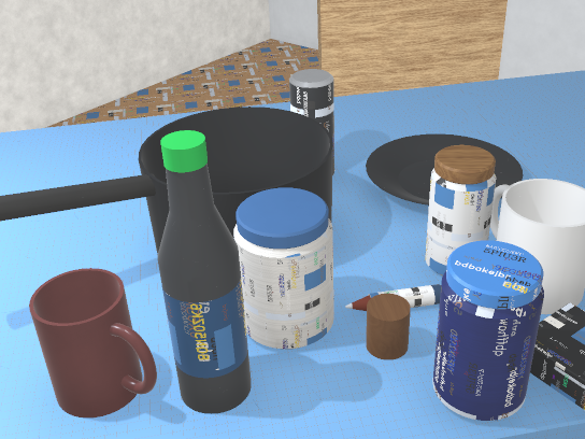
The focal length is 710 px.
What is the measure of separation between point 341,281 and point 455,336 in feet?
0.682

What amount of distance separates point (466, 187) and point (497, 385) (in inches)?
7.75

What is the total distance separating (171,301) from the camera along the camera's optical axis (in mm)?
524

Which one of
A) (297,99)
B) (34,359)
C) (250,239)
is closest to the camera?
(250,239)

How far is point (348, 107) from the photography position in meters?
1.088

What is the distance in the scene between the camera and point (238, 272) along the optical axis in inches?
20.82

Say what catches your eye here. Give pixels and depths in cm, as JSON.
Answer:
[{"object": "cylinder", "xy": [387, 326], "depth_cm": 59.9}, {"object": "mug", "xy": [551, 241], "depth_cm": 61.9}, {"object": "jar", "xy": [458, 201], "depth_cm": 65.9}]

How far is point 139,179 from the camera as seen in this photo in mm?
675

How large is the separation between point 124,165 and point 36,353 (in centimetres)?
36.4

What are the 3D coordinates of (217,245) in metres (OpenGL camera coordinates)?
(-0.053, -0.019, -0.504)

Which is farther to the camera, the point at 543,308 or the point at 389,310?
the point at 543,308

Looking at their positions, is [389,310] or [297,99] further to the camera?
[297,99]

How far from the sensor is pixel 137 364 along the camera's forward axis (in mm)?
593

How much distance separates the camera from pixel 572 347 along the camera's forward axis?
0.583 meters

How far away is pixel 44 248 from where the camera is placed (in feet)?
2.594

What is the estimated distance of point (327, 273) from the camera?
61.0cm

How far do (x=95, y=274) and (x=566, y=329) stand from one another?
0.399 meters

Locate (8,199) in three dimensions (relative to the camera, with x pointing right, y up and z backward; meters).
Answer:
(-0.243, 0.017, -0.607)
